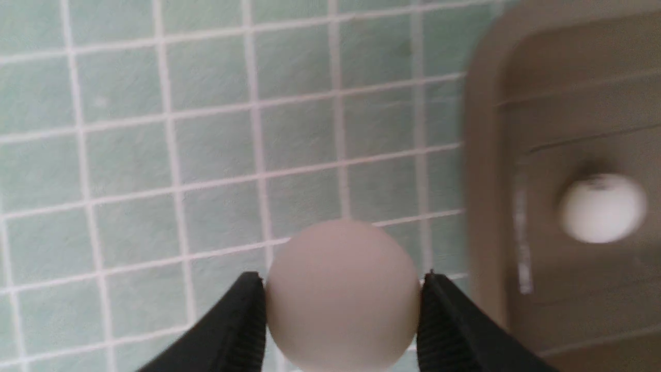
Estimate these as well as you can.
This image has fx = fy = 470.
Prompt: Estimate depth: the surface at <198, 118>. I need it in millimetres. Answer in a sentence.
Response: The distance from the camera to the surface at <198, 118> is 262 millimetres.

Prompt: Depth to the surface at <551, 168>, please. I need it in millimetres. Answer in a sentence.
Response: Relative to the camera, the surface at <551, 168> sits at a depth of 282 millimetres.

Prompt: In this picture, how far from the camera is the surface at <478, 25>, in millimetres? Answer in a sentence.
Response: In camera coordinates, the surface at <478, 25> has a depth of 270 millimetres.

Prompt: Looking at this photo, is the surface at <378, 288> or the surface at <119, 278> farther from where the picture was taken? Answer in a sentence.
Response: Of the surface at <378, 288> and the surface at <119, 278>, the one sitting further away is the surface at <119, 278>.

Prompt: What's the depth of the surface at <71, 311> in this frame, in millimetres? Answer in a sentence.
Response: The camera is separated from the surface at <71, 311> by 263 millimetres.

